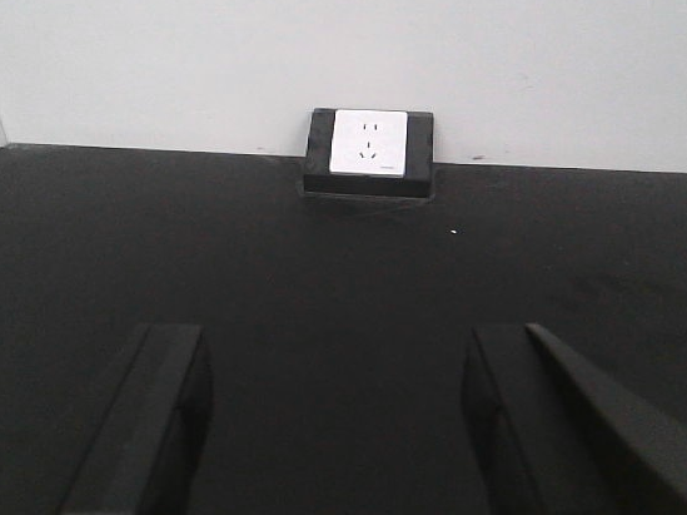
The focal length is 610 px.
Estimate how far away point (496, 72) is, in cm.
69.9
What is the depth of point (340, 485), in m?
0.40
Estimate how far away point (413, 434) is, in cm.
43.0
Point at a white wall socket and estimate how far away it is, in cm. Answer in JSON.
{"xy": [369, 139], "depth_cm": 70.9}
